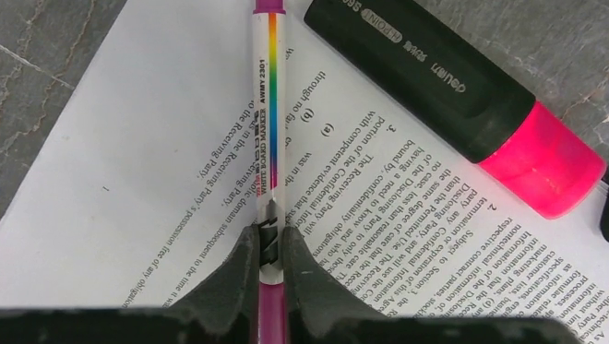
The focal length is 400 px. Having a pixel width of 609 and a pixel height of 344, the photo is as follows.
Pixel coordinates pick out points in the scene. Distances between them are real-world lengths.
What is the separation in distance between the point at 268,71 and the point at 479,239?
0.098 meters

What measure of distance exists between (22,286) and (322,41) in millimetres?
149

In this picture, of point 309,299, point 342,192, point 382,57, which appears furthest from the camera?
point 342,192

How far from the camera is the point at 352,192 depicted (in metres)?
0.146

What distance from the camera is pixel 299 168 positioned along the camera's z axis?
144 mm

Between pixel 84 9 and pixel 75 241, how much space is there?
0.280 feet

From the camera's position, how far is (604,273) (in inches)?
6.09

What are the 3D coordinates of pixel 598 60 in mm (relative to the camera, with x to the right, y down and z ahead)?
(99, -38, 142)

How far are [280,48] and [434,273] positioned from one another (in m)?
0.100

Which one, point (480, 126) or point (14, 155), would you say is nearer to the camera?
point (480, 126)

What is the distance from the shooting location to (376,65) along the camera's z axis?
0.126 metres

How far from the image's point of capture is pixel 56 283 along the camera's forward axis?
5.90 inches

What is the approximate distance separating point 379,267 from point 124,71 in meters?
0.117

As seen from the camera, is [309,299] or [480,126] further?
[480,126]

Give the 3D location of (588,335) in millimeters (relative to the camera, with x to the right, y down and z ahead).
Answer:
(111, 64, 160)

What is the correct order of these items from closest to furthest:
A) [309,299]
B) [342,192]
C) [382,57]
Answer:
[309,299]
[382,57]
[342,192]

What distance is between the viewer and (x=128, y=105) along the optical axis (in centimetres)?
13.7

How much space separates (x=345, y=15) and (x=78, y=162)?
4.15 inches

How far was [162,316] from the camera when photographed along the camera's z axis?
0.108 ft

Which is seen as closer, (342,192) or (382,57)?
(382,57)

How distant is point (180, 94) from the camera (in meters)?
0.138

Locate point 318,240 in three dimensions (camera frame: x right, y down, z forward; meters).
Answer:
(0.005, 0.026, 0.150)

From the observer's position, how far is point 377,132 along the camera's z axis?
142 mm
